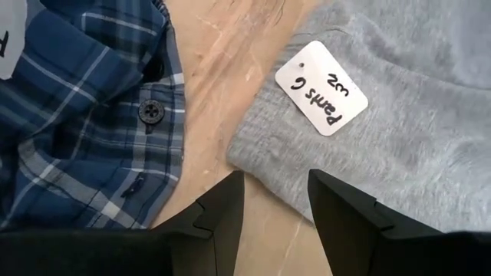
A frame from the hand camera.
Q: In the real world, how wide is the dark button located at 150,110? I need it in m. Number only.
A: 0.013
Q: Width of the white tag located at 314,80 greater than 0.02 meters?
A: Yep
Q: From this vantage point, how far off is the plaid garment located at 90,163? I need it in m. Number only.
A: 0.104
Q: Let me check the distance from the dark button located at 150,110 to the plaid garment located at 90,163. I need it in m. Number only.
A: 0.043
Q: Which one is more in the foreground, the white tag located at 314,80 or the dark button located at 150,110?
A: dark button
